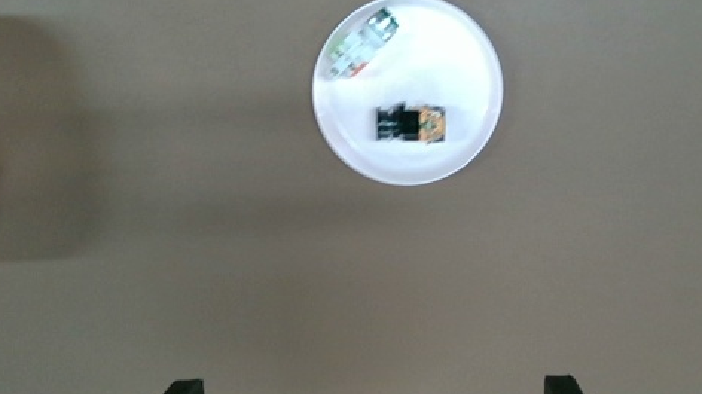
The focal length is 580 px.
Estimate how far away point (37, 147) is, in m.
0.598
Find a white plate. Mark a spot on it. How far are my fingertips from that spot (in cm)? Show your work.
Where the fingertips would meet: at (374, 388), depth ≈ 16.4 cm
White plate: at (440, 58), depth ≈ 56.5 cm
Forward = object depth − fingertip depth = 56.5 − 16.4 = 40.1 cm
Right of the fingertips ≈ 3.9 cm
Down from the fingertips ≈ -17.8 cm
Total distance = √(forward² + right² + down²) = √(40.1² + 3.9² + (-17.8)²) = 44.0 cm
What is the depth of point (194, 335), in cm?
64.6
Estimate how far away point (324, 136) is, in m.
0.573
